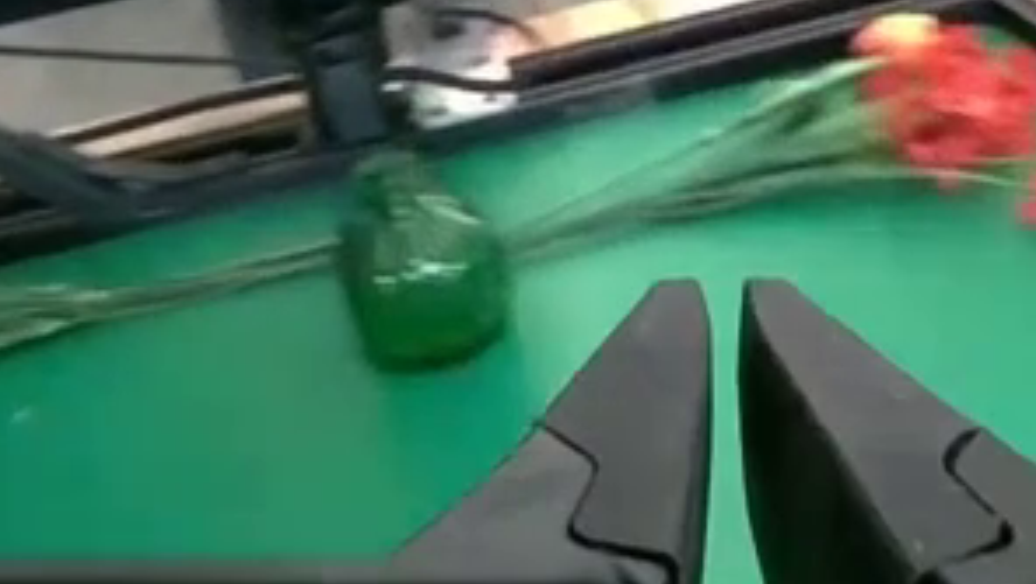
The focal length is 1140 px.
**How wide does the green vase @ (421, 274) measure? Reply in plain English.**
It measures about 6.7 cm.

